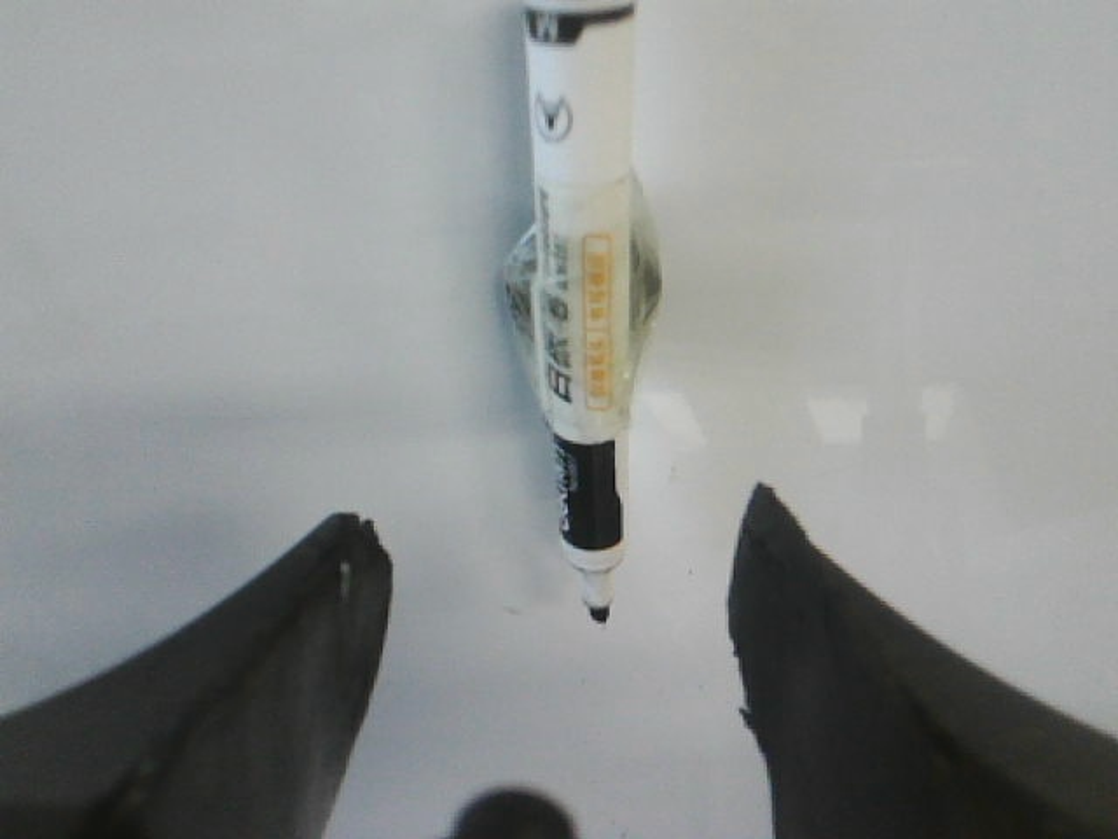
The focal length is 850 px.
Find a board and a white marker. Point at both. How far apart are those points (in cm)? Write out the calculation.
Board: pixel (210, 264), depth ≈ 16.9 cm
White marker: pixel (577, 264), depth ≈ 14.9 cm
Gap across the image ≈ 7.1 cm
Depth gap = 16.9 - 14.9 = 2.0 cm
Straight-line distance = √(gap across the image² + depth gap²) = √(7.1² + 2.0²) = 7.4 cm
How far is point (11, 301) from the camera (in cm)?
17.3
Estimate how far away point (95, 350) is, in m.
0.180
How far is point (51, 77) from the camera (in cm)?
14.7
